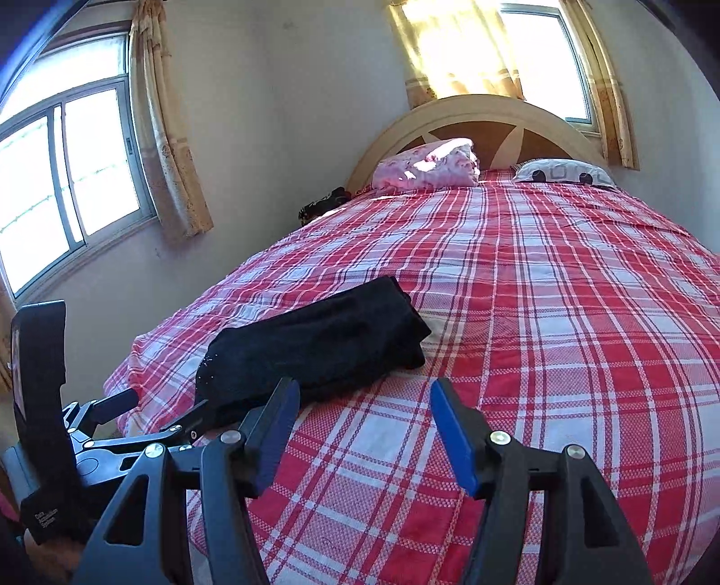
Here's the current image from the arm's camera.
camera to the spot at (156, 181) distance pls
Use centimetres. Maybe 103.0 cm.
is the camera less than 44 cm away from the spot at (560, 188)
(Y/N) N.
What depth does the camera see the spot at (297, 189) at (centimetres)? Depth: 207.2 cm.
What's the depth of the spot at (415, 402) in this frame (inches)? Its depth is about 9.8 in.
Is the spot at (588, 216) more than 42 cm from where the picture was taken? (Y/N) Y.
